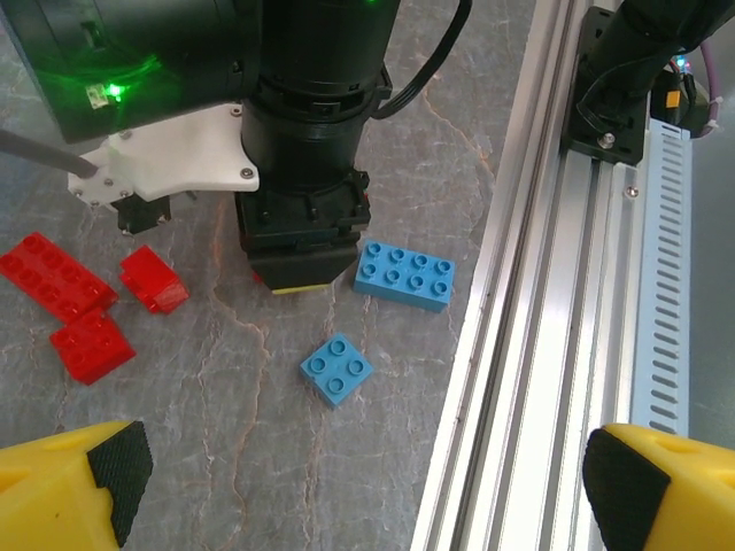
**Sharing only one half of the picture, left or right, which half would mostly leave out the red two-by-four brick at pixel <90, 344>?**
right

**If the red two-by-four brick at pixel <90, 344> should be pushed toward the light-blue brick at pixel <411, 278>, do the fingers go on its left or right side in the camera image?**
left

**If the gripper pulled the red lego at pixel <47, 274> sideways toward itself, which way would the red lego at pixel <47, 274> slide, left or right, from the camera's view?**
right

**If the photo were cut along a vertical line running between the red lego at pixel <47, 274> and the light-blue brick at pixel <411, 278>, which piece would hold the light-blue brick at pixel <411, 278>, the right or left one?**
right

